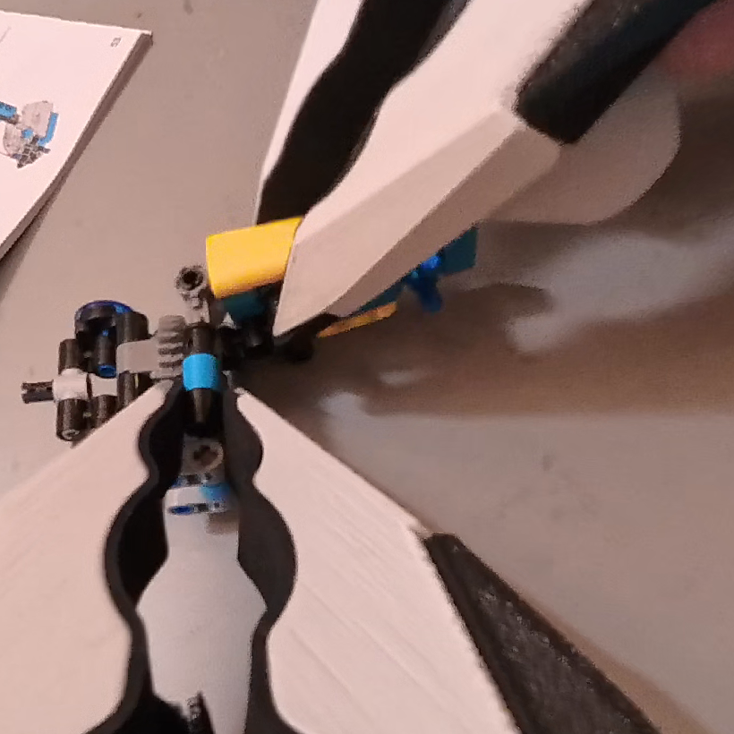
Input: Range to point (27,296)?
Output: 20 cm
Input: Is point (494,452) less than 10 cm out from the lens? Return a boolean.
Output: false
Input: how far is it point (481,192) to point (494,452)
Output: 7 cm
